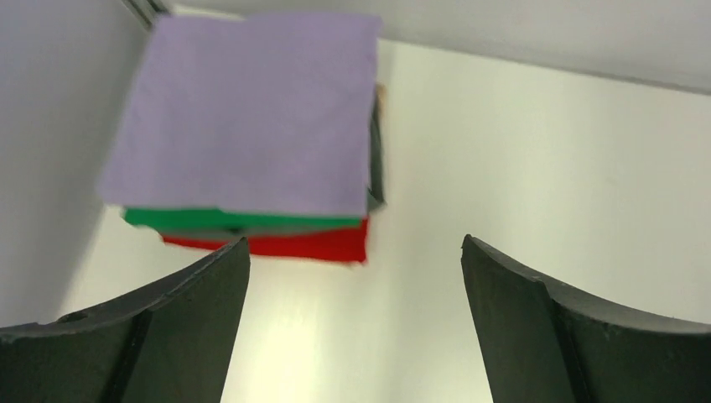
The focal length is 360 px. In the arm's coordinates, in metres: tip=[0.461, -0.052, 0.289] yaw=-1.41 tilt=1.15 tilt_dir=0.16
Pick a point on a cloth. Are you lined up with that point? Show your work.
Cloth: pixel (260, 83)
Going straight down, the gripper lands at: (356, 283)
Offset right in the picture ≈ -0.097 m
Offset up in the picture ≈ 0.189 m
Picture right, in the arm's axes = (cos(yaw), sin(yaw)) = (cos(-1.41), sin(-1.41)) = (0.160, -0.987)
Picture up, in the arm's axes = (-sin(yaw), cos(yaw)) = (0.987, 0.160)
Move = offset right · picture right + offset up · picture up = -0.097 · (0.160, -0.987) + 0.189 · (0.987, 0.160) = (0.171, 0.126) m
Target = tip + move = (0.461, -0.052) + (0.171, 0.126) = (0.632, 0.074) m
Distance to move = √(0.171² + 0.126²) = 0.212 m
Lined up (within 0.02 m)? 0.212 ≥ 0.02, so no
